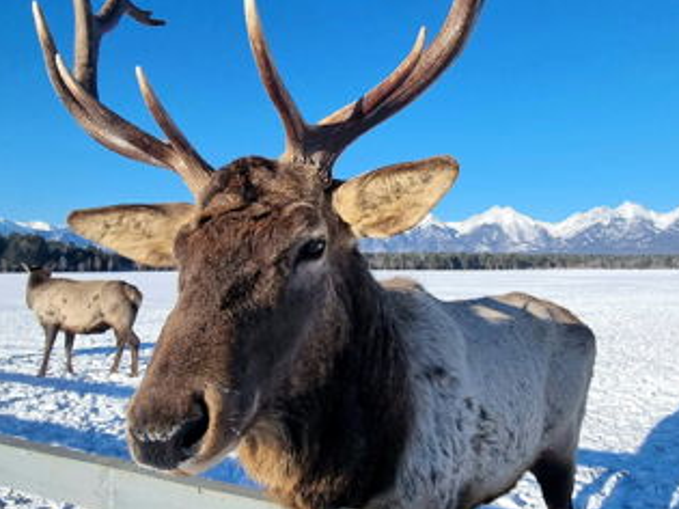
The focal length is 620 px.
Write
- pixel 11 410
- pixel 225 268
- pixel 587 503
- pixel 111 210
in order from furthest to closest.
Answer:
pixel 11 410, pixel 587 503, pixel 111 210, pixel 225 268

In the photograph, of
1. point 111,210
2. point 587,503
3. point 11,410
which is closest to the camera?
point 111,210

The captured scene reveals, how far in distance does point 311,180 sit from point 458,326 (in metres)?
1.41

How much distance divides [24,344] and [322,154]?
15.4 metres

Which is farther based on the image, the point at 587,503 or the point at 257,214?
the point at 587,503

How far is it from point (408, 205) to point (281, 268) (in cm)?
56

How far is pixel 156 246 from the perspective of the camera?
108 inches

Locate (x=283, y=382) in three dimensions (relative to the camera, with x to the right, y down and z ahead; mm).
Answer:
(-176, 418, 2028)

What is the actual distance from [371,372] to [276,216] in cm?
73

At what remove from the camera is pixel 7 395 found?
395 inches

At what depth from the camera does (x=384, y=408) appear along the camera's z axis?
93.5 inches

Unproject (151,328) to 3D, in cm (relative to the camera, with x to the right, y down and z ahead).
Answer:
(-513, 207, 1758)

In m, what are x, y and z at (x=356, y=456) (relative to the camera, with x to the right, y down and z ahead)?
(0.07, 0.72, 2.19)

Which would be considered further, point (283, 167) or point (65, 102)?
point (65, 102)

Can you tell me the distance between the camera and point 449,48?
2.54 meters

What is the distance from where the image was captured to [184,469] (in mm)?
1608

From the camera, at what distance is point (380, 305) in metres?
2.59

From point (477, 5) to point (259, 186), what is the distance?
1240mm

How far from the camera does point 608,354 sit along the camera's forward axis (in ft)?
46.6

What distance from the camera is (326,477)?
2.02m

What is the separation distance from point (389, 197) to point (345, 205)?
0.16 m

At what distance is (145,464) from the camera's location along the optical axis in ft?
5.26

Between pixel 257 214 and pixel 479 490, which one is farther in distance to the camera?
pixel 479 490
